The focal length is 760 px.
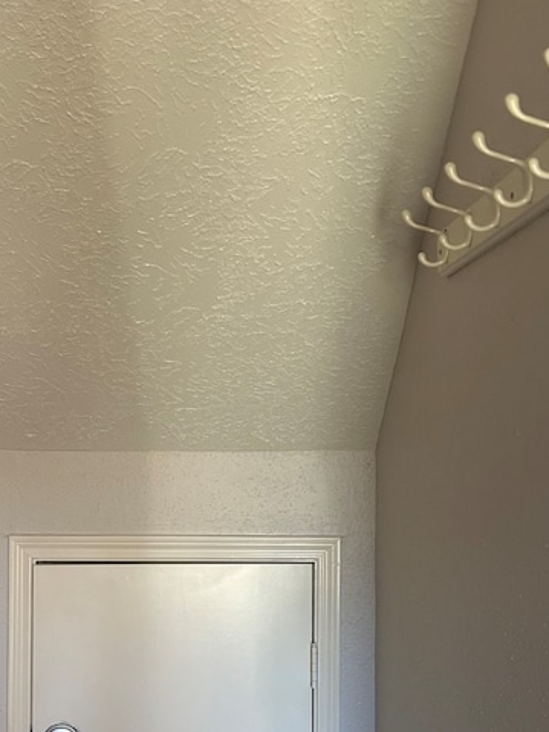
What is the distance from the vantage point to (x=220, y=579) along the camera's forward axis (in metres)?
1.58

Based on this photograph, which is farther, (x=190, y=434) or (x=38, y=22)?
(x=190, y=434)

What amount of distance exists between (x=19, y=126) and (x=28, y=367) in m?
0.46

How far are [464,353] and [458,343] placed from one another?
0.03m

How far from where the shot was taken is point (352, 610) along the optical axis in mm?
1604

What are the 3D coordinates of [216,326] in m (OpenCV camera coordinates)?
(-0.10, -0.07, 1.37)

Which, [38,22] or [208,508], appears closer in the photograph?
[38,22]

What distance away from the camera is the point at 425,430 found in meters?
1.30

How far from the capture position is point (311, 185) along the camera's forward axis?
48.0 inches

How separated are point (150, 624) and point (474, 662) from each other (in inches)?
29.3

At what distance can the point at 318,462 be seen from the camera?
1624 mm

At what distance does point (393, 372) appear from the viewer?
149 centimetres

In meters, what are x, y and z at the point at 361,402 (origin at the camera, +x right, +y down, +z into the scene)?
(0.17, 0.08, 1.54)

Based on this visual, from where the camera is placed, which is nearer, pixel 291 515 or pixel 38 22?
pixel 38 22

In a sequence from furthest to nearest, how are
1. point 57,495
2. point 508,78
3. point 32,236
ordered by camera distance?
point 57,495, point 32,236, point 508,78

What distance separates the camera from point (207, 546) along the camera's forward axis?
5.17 ft

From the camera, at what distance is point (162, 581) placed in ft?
5.12

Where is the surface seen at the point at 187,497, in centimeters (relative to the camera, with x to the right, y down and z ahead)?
(-18, 28, 158)

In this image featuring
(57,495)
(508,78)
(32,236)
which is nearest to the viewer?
(508,78)

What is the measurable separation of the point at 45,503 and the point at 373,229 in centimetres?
85

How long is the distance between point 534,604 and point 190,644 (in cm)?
88

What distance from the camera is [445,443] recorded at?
1.20 m

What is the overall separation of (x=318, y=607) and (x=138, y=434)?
0.54 meters
